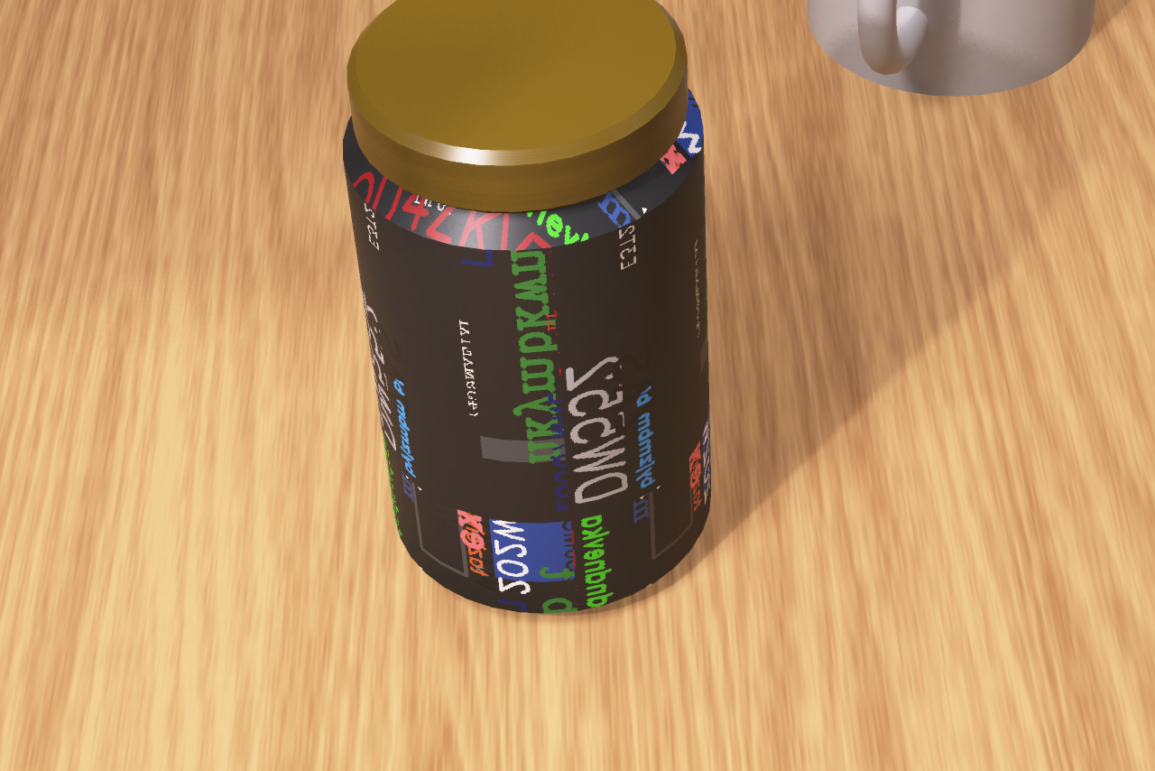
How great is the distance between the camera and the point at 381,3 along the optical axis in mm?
734

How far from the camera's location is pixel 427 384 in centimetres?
51.3

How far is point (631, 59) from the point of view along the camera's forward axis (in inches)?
19.23

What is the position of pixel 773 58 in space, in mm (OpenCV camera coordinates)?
(54, -91, 704)

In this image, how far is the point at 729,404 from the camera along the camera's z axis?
60.3 cm

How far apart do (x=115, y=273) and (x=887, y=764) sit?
247mm

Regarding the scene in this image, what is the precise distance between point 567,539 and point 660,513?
22 millimetres

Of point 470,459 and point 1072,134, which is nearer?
point 470,459

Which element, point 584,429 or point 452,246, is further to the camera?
point 584,429

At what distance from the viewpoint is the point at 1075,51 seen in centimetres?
69.6

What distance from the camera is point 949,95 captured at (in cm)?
68.7

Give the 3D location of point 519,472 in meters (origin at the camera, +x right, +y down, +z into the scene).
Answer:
(-0.012, 0.018, 0.520)

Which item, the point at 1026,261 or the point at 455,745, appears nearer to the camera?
the point at 455,745

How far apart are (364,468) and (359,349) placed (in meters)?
0.042

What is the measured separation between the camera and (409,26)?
50.0 centimetres

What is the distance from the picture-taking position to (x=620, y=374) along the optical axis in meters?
0.507

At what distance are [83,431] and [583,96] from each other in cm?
18.6

